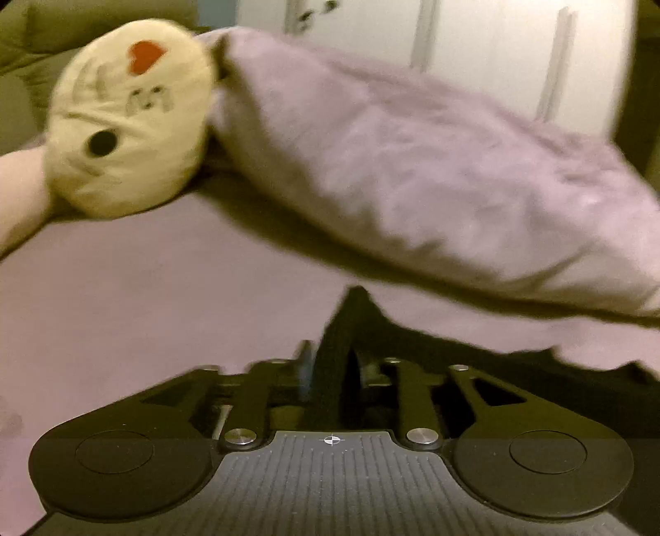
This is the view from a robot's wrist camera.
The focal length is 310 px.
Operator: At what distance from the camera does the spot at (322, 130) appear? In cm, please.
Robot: The camera is 28.0 cm from the spot at (322, 130).
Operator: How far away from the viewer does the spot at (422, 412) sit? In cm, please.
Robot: About 6.8 cm.
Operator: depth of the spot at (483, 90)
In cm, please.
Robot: Around 138.8 cm.
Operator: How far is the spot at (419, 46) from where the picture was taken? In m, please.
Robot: Roughly 1.366 m from the viewpoint.
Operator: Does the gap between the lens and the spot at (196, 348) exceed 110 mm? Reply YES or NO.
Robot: YES.
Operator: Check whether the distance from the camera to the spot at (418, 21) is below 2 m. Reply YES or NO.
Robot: YES.
